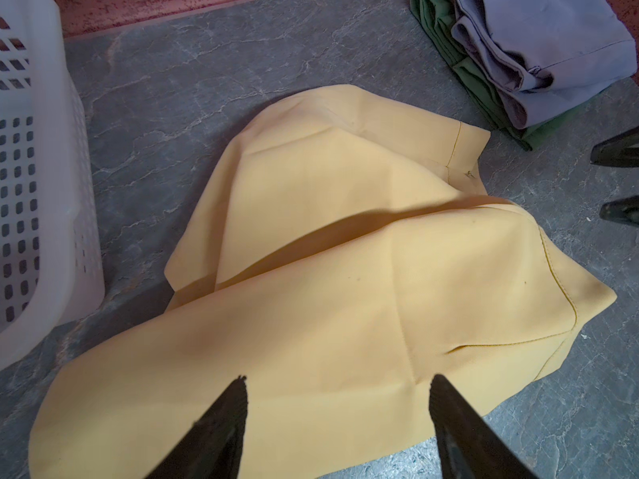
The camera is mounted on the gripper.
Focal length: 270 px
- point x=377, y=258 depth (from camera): 19.3 cm
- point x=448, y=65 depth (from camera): 35.8 cm
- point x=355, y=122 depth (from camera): 28.3 cm
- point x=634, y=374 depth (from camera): 26.6 cm
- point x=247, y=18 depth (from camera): 33.6 cm
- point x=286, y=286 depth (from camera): 19.5 cm
